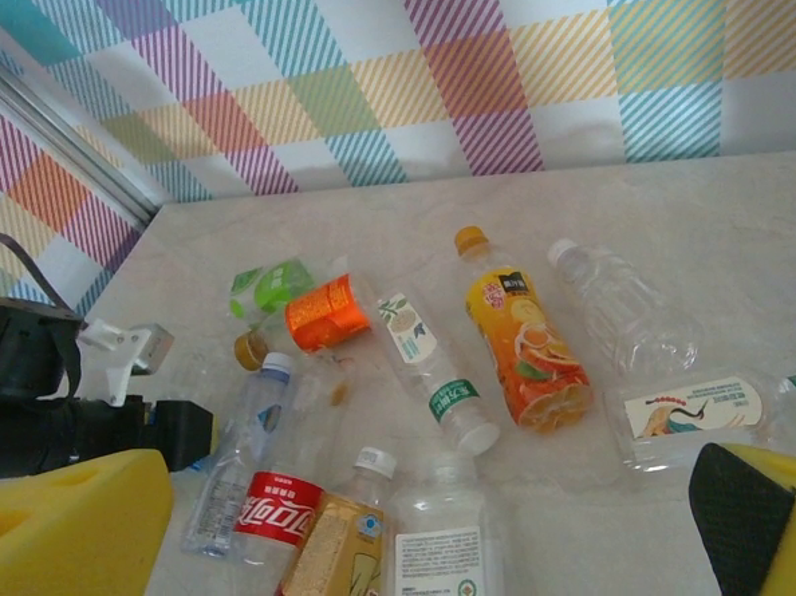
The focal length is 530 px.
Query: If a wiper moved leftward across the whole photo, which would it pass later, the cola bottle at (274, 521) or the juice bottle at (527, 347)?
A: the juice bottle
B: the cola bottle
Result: B: the cola bottle
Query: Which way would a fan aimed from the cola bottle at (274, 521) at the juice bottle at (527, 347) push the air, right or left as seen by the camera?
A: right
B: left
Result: A: right
